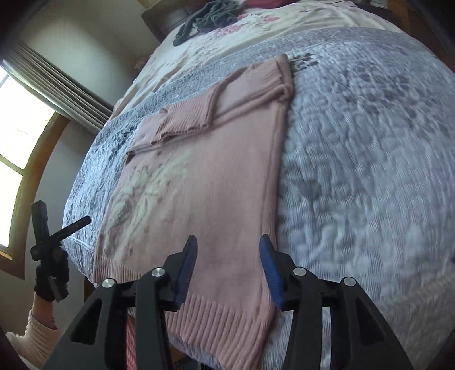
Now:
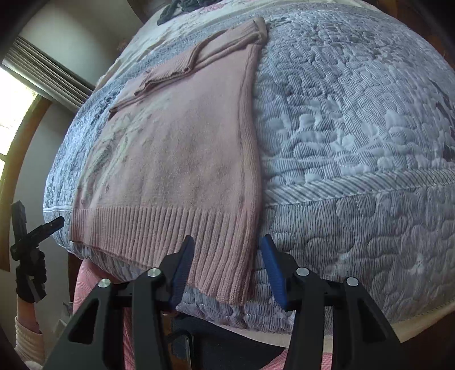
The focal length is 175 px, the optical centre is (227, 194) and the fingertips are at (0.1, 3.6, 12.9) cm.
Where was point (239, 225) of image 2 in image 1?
[253, 328]
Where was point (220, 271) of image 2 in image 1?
[236, 354]
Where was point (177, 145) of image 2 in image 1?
[199, 233]
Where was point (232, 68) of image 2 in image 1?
[255, 139]
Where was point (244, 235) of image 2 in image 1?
[256, 336]
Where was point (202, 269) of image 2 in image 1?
[221, 348]
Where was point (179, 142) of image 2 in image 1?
[201, 232]
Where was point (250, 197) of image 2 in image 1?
[264, 311]
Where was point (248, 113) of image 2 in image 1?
[272, 221]
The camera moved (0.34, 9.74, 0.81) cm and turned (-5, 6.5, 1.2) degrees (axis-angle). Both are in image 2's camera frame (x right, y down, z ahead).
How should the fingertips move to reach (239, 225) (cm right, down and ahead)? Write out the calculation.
Match in image 1: (253, 328)
Lens distortion: too large to triangulate
Estimated depth: about 14.2 cm
Right of the camera = (x - centre x) * depth / focal length = (239 - 227) * 14.2 / 175 = 1.0 cm
Down from the camera = (y - centre y) * depth / focal length = (225 - 194) * 14.2 / 175 = 2.5 cm
From the fingertips = (right, down, depth) - fingertips = (1.0, 2.5, 14.2) - (0.1, 3.6, 12.9) = (0.9, -1.1, 1.3) cm
Would closing now pinch that exact spot? no
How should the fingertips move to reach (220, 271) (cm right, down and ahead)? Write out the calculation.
Match in image 1: (236, 354)
Lens distortion: too large to triangulate
Estimated depth: about 13.9 cm
Right of the camera: about -0.6 cm
Down from the camera: about 6.6 cm
From the fingertips = (right, down, depth) - fingertips = (-0.6, 6.6, 13.9) - (0.1, 3.6, 12.9) = (-0.7, 3.0, 1.0) cm
Would closing now pinch that exact spot? no
